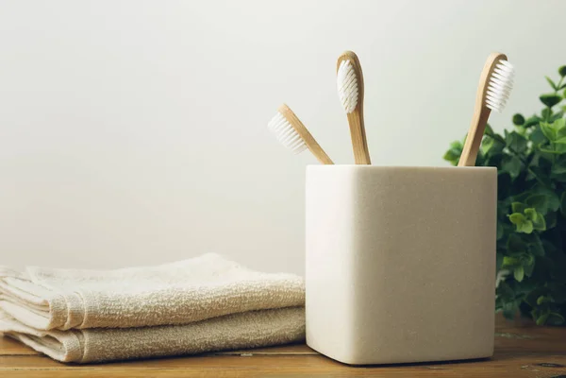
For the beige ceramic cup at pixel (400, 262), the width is 10.0 cm.
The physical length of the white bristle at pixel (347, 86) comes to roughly 2.7 cm.
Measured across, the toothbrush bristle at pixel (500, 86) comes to 1.3 cm.
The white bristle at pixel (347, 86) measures 1.0 cm across.
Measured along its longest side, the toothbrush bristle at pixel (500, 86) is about 2.7 cm.
